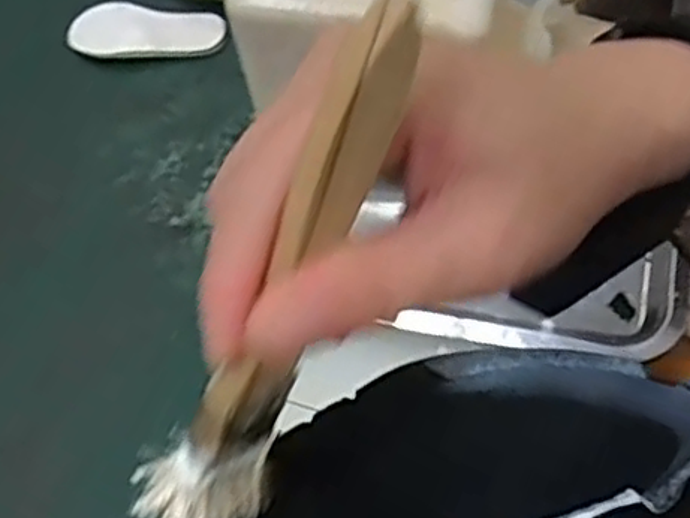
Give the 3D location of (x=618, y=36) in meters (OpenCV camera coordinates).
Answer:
(0.079, -0.064, 0.253)

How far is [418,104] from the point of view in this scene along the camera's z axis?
18.1 centimetres

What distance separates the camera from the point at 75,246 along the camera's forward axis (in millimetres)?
717

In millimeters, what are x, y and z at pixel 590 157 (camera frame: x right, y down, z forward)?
(57, -24, 208)

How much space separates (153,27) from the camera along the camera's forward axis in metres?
0.76

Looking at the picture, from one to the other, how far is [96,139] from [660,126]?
61.3 centimetres

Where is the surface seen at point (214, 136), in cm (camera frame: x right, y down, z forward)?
(-10.1, -9.7, 72.1)

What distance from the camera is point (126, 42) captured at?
2.500 feet

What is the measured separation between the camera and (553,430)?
24.7cm

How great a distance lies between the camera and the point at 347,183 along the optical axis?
0.18 m

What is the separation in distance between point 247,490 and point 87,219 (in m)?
0.53

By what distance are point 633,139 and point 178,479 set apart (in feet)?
0.44

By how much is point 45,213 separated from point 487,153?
2.007 feet

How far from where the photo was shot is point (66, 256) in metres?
0.72

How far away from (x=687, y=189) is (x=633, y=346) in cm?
31.3

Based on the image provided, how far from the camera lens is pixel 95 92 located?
78.4 cm

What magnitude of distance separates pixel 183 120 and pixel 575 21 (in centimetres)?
32.4

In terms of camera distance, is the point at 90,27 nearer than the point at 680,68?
No

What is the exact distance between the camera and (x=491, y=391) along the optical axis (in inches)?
9.93
